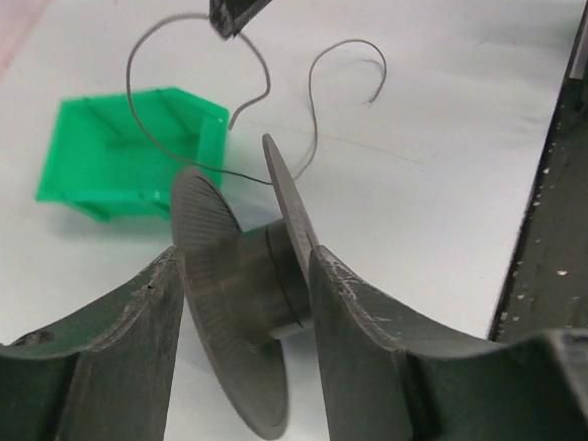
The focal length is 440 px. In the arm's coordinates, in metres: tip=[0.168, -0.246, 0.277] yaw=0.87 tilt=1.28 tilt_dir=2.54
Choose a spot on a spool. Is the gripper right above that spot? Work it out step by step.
Spool: pixel (244, 274)
Going straight down, the gripper lands at: (345, 330)
Offset right in the picture: about -0.048 m
Offset up in the picture: about 0.025 m
Picture right, in the arm's axes = (cos(yaw), sin(yaw)) = (cos(0.87), sin(0.87)) = (0.645, 0.764)
Picture up, in the arm's axes = (-sin(yaw), cos(yaw)) = (-0.764, 0.645)
Move = offset right * picture right + offset up * picture up = -0.048 * (0.645, 0.764) + 0.025 * (-0.764, 0.645) = (-0.050, -0.021) m
New position = tip + move = (0.168, -0.246) + (-0.050, -0.021) = (0.118, -0.267) m
Length of the move = sqrt((-0.050)^2 + (-0.021)^2) = 0.054 m
Lined up (within 0.02 m)? 0.054 >= 0.02, so no
